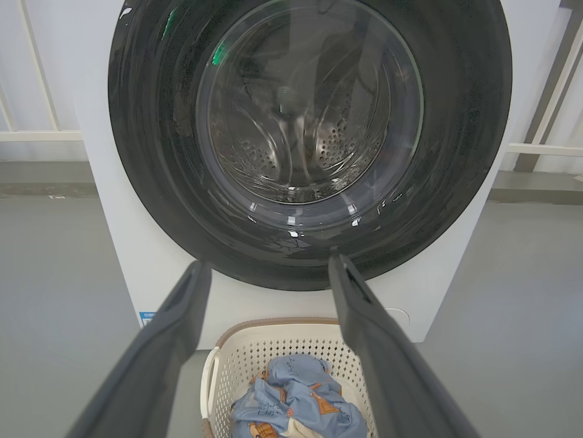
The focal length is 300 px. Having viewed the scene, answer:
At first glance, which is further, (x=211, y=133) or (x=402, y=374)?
(x=211, y=133)

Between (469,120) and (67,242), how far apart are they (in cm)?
103.8

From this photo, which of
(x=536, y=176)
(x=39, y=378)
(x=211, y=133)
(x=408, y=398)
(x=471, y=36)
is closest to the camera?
(x=408, y=398)

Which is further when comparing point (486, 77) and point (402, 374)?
point (486, 77)

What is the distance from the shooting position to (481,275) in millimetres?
855

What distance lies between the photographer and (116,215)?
1.392 feet

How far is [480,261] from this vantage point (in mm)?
905

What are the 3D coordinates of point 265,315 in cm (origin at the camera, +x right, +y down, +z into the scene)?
(-4.8, 17.4, 54.7)

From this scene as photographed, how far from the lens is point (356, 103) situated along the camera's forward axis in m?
0.405

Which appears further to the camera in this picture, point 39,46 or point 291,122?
point 39,46

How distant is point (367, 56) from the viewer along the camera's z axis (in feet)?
1.193

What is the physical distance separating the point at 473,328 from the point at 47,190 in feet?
4.642

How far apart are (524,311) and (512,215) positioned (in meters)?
0.563

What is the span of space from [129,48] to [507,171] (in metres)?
1.533

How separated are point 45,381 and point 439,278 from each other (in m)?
0.734

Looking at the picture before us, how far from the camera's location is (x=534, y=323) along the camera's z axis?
2.332ft

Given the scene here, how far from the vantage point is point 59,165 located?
1161 millimetres

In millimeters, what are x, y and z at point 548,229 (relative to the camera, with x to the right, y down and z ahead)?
(914, 38, 1092)

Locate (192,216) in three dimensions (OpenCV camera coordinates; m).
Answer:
(-0.135, -0.003, 0.409)

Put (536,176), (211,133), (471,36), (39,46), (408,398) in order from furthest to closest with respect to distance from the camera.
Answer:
1. (536,176)
2. (39,46)
3. (211,133)
4. (471,36)
5. (408,398)

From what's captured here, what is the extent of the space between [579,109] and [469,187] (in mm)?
1231

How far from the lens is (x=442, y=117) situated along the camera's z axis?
36.9 cm

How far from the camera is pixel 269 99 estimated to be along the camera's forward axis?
395 mm
